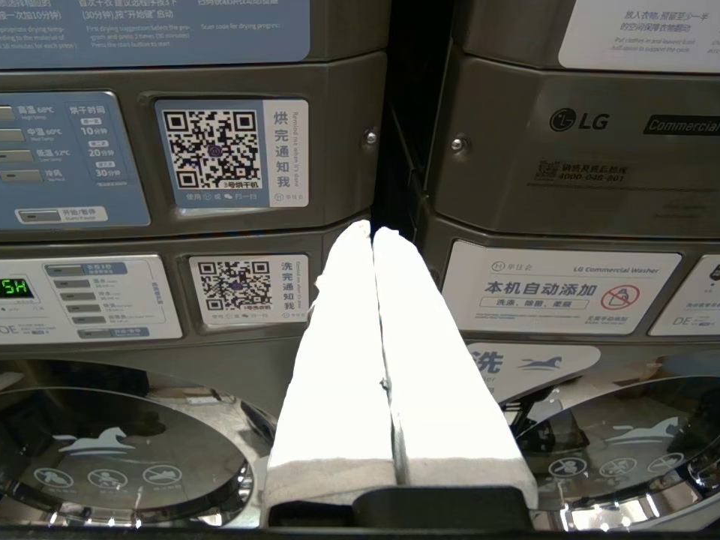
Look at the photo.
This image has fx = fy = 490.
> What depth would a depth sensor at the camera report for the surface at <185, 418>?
58.0 centimeters
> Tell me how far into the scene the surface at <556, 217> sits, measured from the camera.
39.2 centimeters
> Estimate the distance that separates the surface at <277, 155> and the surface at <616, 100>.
22.5 centimeters
